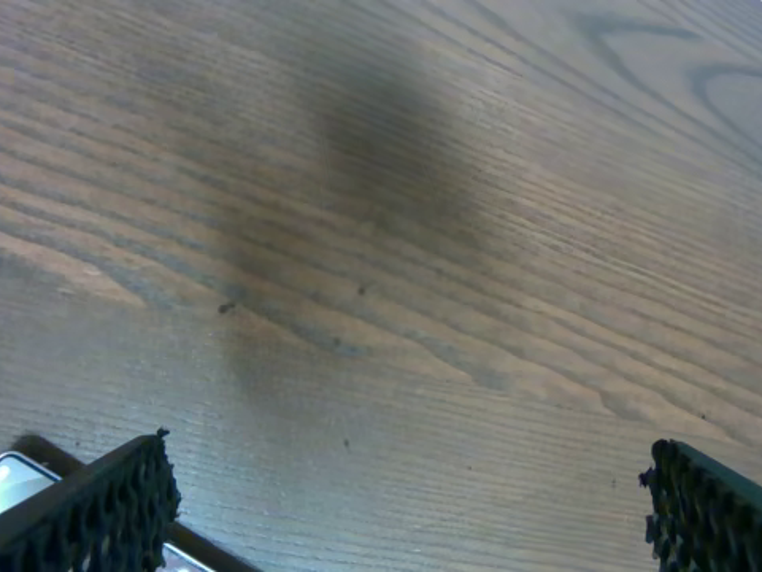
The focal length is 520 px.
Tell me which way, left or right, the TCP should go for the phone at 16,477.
left
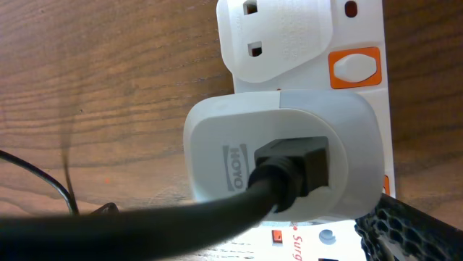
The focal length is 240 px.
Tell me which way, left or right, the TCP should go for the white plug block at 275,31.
right
